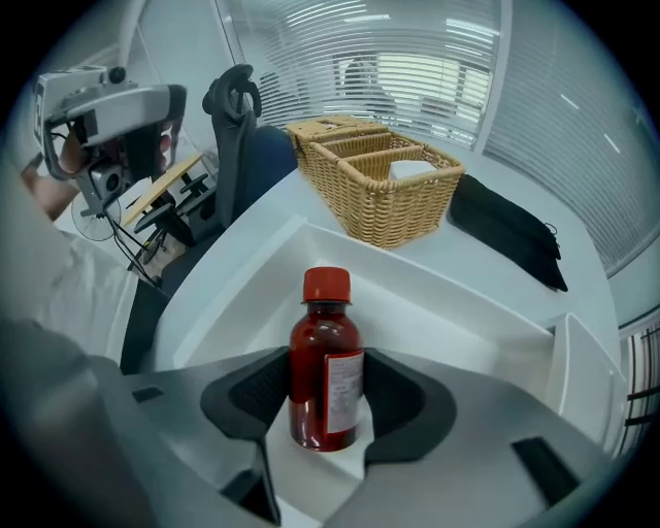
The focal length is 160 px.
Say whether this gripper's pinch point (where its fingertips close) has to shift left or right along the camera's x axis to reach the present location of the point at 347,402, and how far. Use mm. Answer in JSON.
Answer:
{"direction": "right", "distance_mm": 18}

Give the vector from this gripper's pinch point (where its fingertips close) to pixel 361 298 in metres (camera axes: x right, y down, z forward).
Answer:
(0.036, -0.026, 0.033)

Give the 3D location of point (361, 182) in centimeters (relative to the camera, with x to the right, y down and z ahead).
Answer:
(2.4, -6.5, 10.7)

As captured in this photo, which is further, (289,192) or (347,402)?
(289,192)

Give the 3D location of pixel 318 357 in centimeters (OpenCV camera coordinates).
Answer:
(-0.7, 5.2, 8.5)

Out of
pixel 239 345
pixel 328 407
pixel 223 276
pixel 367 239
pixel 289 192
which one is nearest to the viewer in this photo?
pixel 328 407

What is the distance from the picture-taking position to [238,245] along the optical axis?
8.50 inches

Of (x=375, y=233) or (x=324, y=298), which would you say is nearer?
(x=324, y=298)

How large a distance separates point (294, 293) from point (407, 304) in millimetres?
109

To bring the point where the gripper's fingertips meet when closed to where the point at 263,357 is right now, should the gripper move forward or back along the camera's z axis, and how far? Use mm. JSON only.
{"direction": "back", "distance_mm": 24}

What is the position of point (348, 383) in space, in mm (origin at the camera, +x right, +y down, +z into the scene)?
(11, 68, 81)

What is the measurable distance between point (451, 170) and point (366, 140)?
0.128 meters

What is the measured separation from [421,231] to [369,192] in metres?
0.100

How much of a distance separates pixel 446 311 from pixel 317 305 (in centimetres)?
10.0

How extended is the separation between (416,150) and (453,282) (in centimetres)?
16.3

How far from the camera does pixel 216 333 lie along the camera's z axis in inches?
3.95

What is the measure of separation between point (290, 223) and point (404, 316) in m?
0.131

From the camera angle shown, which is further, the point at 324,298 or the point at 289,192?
the point at 289,192

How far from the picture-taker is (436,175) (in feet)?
0.346

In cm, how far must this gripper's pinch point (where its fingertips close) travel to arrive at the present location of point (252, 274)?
7.2

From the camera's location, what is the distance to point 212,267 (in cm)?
20.3

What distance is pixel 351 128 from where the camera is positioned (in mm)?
168

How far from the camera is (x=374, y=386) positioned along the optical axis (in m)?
0.082

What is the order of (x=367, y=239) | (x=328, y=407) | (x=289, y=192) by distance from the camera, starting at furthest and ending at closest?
(x=289, y=192)
(x=367, y=239)
(x=328, y=407)

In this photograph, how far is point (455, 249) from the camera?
164 mm

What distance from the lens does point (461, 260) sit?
15.5cm

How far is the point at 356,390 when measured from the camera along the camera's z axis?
0.273 feet
